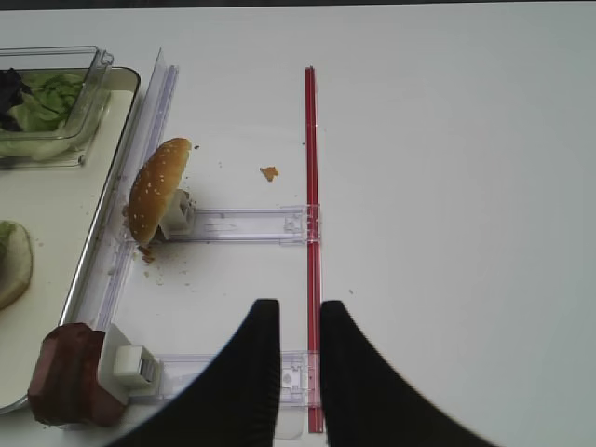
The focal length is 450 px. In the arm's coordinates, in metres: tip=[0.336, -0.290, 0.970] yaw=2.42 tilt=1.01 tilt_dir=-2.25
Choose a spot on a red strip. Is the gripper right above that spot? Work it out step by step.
Red strip: at (312, 234)
Where the gripper would land: below the picture
Gap right in the picture ≈ -0.002 m
Gap up in the picture ≈ 0.176 m
Picture right, in the arm's axes = (cos(yaw), sin(yaw)) = (cos(2.42), sin(2.42)) = (-0.751, 0.661)
Picture up, in the arm's axes = (-sin(yaw), cos(yaw)) = (-0.661, -0.751)
Move = gap right × picture right + gap up × picture up = -0.002 × (-0.751, 0.661) + 0.176 × (-0.661, -0.751) = (-0.115, -0.133) m
Target = tip + move = (0.336, -0.290) + (-0.115, -0.133) = (0.221, -0.423) m
Distance to move = √((-0.115)² + (-0.133)²) = 0.176 m
Lined up (within 0.02 m)? 0.176 ≥ 0.02, so no
